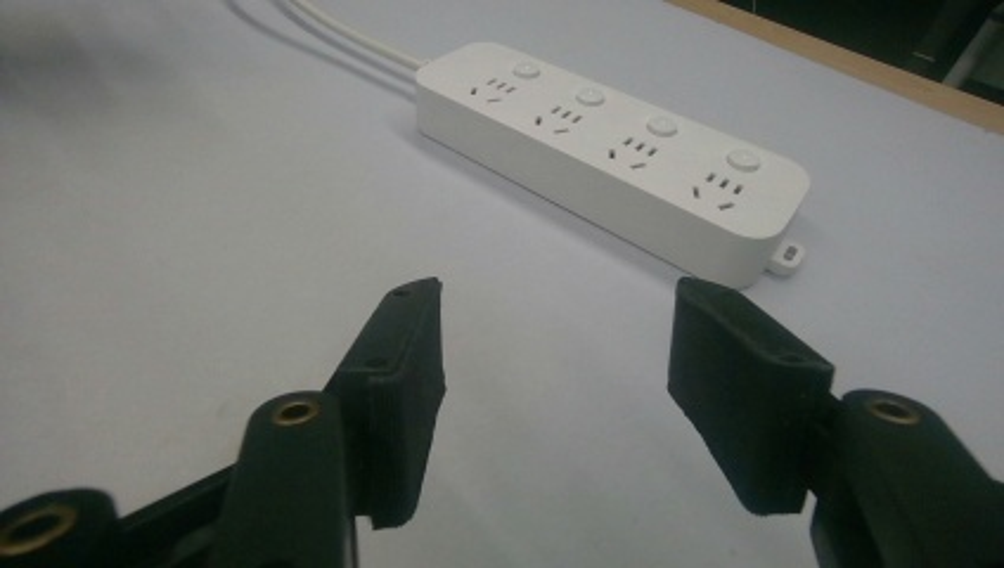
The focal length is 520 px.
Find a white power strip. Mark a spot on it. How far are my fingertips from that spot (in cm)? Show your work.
Where the fingertips would meet: pixel (541, 313), depth ≈ 11.2 cm
White power strip: pixel (694, 195), depth ≈ 21.9 cm
Forward = object depth - fingertip depth = 21.9 - 11.2 = 10.7 cm
Right of the fingertips ≈ 7.4 cm
Down from the fingertips ≈ -4.4 cm
Straight-line distance = √(forward² + right² + down²) = √(10.7² + 7.4² + (-4.4)²) = 13.7 cm
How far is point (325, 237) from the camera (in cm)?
23.3
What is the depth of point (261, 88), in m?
0.316
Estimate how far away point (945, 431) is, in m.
0.063
